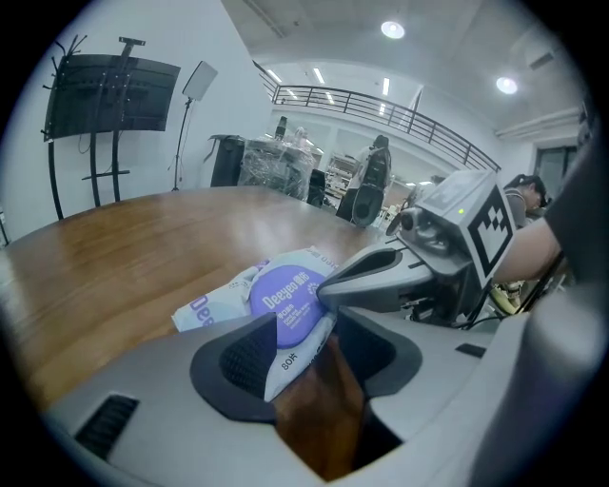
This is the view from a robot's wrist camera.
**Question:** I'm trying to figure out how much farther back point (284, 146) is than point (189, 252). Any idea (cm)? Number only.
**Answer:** 79.5

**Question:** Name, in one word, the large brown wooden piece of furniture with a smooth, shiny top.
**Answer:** Table

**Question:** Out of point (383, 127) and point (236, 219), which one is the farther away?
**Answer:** point (383, 127)

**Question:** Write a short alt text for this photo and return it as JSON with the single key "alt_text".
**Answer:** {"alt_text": "Grey grippers reaching for a white-and-purple pack on a wooden table in a bright indoor space"}

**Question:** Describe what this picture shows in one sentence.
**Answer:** A fisheye view over a wooden table shows grey grippers around a white-and-purple soft pack, with a screen on a stand, a railed upper level and a person in the background.

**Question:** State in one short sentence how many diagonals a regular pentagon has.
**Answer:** A regular pentagon has five diagonals.

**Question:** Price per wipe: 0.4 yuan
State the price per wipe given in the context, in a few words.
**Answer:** 0.4 yuan

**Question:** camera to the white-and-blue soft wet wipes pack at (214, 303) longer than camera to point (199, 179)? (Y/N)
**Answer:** N

